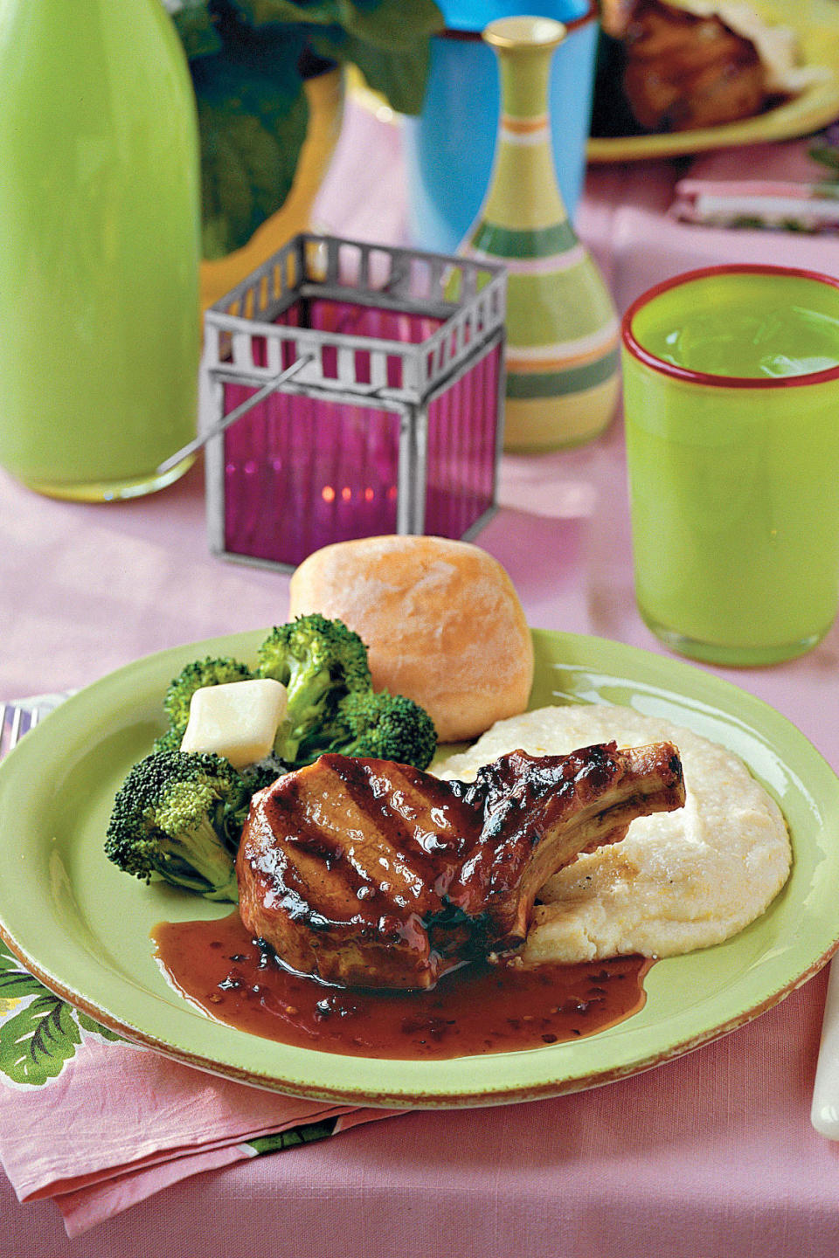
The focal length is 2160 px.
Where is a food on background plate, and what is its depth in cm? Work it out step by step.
Location: (430, 855)
Opposite edges: (242, 908), (679, 784)
Apparent span = √((679 - 242)² + (908 - 784)²) = 454 px
True span ≈ 13.0 cm
Distance = focal length × true span / apparent span = 2160 × 13.0 / 454 = 61.9 cm
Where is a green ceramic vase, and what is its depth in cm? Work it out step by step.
Location: (543, 262)
Opposite edges: (512, 20), (565, 443)
Apparent span = √((565 - 512)² + (443 - 20)²) = 426 px
True span ≈ 17.6 cm
Distance = focal length × true span / apparent span = 2160 × 17.6 / 426 = 89.2 cm
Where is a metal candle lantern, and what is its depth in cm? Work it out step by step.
Location: (352, 399)
Opposite edges: (211, 550), (478, 260)
Apparent span = √((478 - 211)² + (550 - 260)²) = 394 px
True span ≈ 15.2 cm
Distance = focal length × true span / apparent span = 2160 × 15.2 / 394 = 83.3 cm
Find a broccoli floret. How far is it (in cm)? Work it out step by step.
Location: (180, 822)
Opposite edges: (157, 752), (208, 898)
Apparent span = √((208 - 157)² + (898 - 752)²) = 155 px
True span ≈ 4.7 cm
Distance = focal length × true span / apparent span = 2160 × 4.7 / 155 = 65.5 cm
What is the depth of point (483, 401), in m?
0.856
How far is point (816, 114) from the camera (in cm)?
111.2
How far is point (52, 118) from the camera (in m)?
0.802
